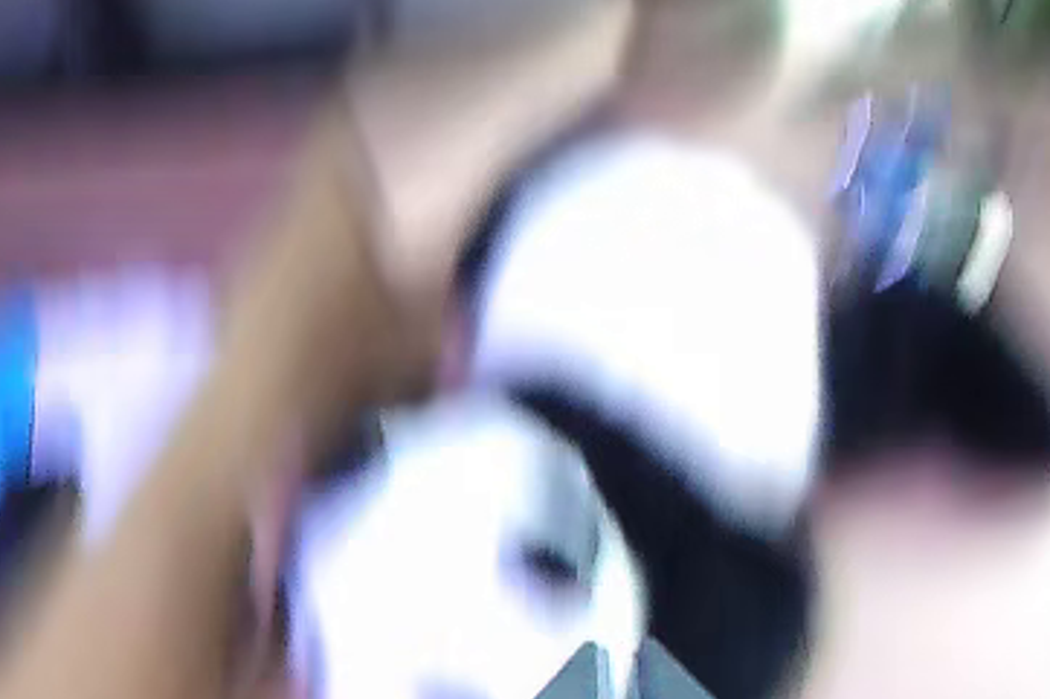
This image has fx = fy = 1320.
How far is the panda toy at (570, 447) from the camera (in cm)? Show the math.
Actual size ≈ 17.0 cm
Endpoints: (299, 508), (1024, 347)
Size in the image = sqrt((1024 - 299)^2 + (508 - 347)^2) = 743 px
Depth = focal length * actual size / size in the image = 1320 * 17.0 / 743 = 30.2 cm
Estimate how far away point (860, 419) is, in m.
0.305
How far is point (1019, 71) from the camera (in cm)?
44.1
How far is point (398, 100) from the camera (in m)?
0.506
